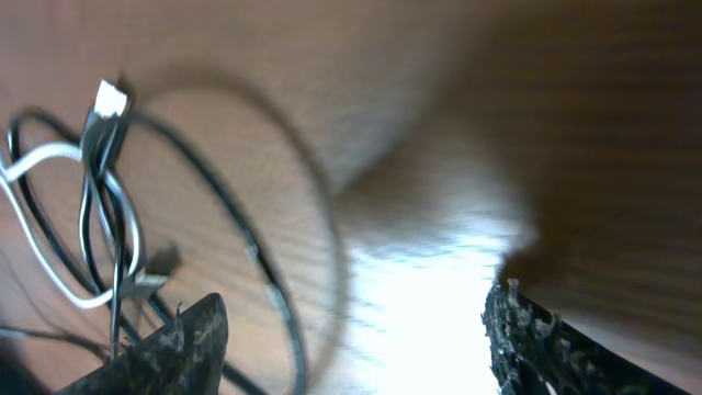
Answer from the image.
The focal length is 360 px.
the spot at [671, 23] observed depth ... 2.7 inches
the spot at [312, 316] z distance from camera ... 5.4 inches
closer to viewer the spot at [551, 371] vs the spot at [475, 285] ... the spot at [551, 371]
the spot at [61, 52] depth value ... 6.5 inches
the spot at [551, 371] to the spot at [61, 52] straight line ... 8.7 inches
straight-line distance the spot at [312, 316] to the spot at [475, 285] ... 2.6 inches
